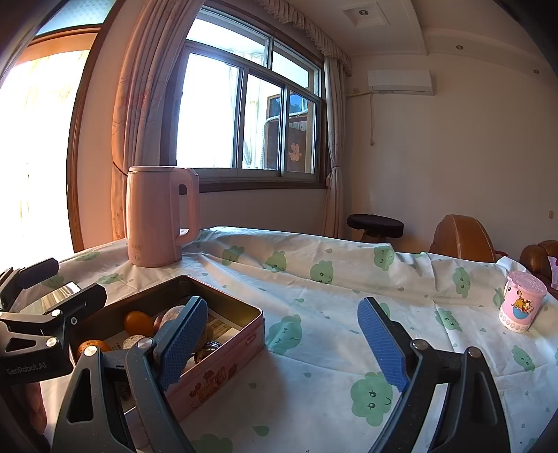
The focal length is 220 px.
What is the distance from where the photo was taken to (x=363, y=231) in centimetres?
220.3

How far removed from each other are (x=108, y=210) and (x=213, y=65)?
4.026 feet

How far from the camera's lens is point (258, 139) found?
1650mm

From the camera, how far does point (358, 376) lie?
0.588 ft

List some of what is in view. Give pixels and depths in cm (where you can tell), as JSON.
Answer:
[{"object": "cloud-print tablecloth", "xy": [348, 278], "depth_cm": 37.0}, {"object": "pink tin box", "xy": [223, 366], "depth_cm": 16.4}, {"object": "pink kettle", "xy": [159, 216], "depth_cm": 39.5}, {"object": "pink cartoon cup", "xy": [521, 301]}]

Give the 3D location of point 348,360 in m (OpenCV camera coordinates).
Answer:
(0.074, 0.133, 0.201)

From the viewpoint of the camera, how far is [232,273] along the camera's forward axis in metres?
0.387

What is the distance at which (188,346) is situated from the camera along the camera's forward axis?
8.2cm

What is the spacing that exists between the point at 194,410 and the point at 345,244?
379mm

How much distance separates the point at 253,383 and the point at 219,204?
1.326m

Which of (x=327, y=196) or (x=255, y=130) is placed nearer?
(x=255, y=130)

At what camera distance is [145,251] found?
1.292ft

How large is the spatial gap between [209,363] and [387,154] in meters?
2.600

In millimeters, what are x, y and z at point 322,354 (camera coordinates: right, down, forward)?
(46, 129, 213)

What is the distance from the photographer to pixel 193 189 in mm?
405

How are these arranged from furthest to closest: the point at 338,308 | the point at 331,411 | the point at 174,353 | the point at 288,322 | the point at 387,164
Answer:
the point at 387,164, the point at 338,308, the point at 288,322, the point at 331,411, the point at 174,353

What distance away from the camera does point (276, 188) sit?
1.780m

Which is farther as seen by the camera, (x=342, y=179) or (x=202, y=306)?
(x=342, y=179)
